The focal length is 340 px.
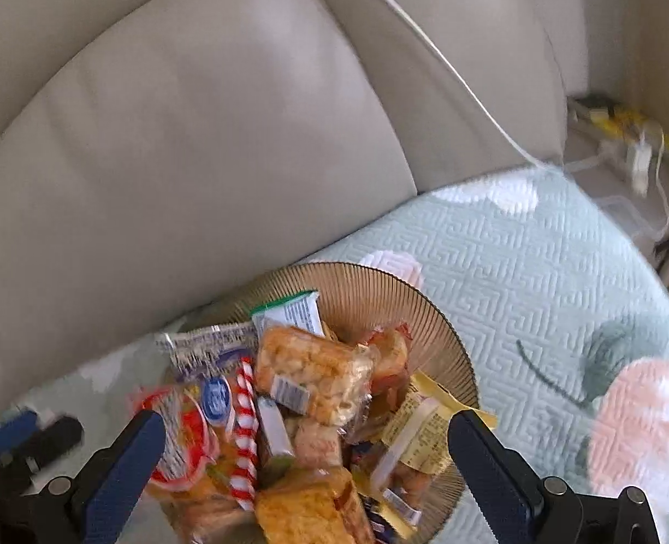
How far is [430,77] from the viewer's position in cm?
29.5

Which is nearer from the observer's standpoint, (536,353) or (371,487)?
(371,487)

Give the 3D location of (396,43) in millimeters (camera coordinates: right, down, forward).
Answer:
(67, -229, 278)

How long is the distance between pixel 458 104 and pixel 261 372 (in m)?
0.32

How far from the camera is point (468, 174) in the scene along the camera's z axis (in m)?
0.36

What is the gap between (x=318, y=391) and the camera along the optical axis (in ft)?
0.70

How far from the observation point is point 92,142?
247 mm

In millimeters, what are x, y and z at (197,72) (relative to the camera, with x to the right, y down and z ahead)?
(-117, -185, 250)

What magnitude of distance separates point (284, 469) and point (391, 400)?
9.0 cm

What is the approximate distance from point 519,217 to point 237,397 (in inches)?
13.15

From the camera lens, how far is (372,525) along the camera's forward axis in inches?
6.87

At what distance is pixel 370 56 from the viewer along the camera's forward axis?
0.29 metres

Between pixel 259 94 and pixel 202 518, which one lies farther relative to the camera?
pixel 259 94

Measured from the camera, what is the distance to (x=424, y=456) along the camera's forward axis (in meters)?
0.17

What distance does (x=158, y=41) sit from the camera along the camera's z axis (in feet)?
0.75

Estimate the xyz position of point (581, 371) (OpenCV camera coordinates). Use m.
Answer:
(0.222, 0.078, 0.230)

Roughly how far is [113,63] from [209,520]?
1.318 ft

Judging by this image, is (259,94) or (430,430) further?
(259,94)

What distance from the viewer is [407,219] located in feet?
1.22

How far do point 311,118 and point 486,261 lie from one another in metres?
0.22

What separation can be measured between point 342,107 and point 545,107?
249 millimetres
